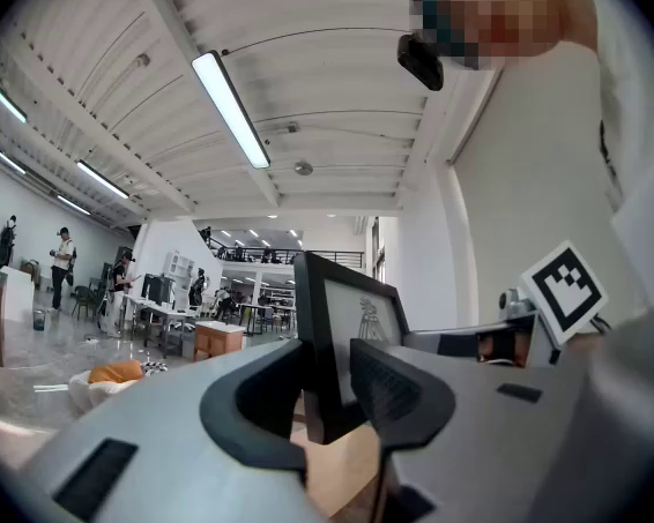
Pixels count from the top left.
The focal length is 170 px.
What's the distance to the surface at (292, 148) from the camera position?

5.9 feet

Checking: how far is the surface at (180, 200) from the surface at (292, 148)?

8.2 feet

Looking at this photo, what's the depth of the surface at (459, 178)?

4.3 feet

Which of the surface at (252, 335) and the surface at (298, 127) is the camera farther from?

the surface at (252, 335)

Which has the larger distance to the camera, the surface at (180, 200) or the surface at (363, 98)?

the surface at (180, 200)

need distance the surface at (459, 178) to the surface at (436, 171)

0.8 feet

